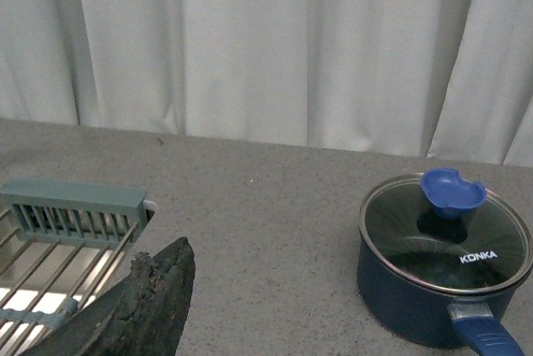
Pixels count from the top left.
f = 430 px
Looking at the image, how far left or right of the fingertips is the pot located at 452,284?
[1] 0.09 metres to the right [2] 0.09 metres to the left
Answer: 1
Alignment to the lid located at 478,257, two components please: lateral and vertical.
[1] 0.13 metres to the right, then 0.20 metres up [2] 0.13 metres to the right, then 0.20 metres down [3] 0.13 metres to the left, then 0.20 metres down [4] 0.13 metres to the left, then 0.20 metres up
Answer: 2
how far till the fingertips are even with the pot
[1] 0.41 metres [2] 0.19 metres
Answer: 2
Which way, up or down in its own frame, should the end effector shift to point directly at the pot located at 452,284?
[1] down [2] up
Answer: 1
